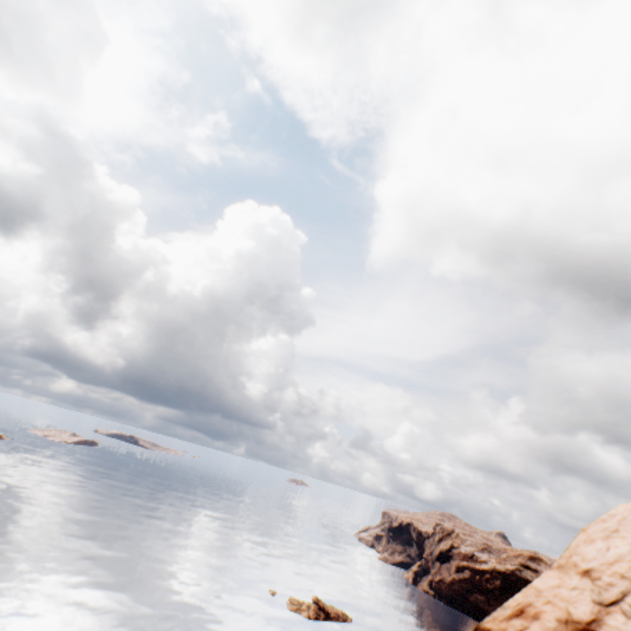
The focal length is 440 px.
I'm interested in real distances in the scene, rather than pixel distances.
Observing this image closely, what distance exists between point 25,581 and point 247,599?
1164 inches

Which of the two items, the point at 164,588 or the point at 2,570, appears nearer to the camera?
the point at 2,570

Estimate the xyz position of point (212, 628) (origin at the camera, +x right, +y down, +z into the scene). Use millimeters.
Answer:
(-12396, 37950, 50436)

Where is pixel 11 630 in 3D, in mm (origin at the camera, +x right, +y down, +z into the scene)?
(-28424, 29663, 38838)

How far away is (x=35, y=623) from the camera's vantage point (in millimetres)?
41076

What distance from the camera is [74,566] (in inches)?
2253

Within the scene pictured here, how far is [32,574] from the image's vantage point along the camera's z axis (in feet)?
168

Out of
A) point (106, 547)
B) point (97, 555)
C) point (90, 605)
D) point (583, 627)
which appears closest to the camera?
point (583, 627)

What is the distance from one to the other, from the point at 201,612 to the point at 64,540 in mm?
27563

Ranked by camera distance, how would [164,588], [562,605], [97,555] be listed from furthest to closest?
[97,555] > [164,588] > [562,605]

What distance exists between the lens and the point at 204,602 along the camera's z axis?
57.4 meters

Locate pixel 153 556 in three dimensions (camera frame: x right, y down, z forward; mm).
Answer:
(-26889, 40318, 69966)

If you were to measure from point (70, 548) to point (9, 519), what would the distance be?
14.0 metres

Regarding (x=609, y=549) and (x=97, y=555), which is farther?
(x=97, y=555)

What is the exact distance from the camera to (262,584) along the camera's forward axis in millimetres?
71551

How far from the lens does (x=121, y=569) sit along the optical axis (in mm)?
60894

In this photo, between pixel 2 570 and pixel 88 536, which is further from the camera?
pixel 88 536

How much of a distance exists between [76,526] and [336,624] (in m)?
47.4

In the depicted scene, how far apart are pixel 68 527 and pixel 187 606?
3150 centimetres

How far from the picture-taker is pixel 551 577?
4321cm

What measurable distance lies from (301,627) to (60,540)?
3924cm

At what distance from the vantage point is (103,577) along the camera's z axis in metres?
56.3

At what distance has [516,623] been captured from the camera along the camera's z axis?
41152 mm
